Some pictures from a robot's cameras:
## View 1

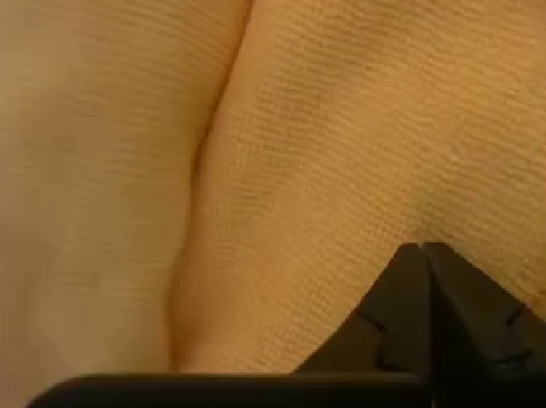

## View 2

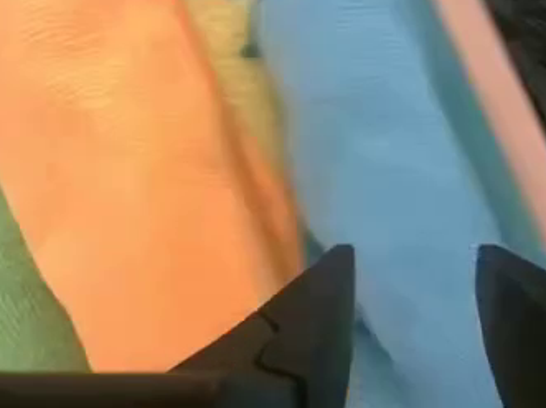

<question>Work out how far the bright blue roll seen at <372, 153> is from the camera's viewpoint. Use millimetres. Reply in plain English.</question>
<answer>Maybe 150 mm.</answer>
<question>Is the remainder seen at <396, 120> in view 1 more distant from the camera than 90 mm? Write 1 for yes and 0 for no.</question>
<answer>1</answer>
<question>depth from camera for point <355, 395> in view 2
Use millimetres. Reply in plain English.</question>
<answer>Roughly 146 mm.</answer>
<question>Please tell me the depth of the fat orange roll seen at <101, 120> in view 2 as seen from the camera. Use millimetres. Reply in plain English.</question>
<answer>Estimated at 157 mm.</answer>
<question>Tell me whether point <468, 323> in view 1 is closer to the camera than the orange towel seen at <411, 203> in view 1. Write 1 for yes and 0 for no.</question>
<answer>1</answer>
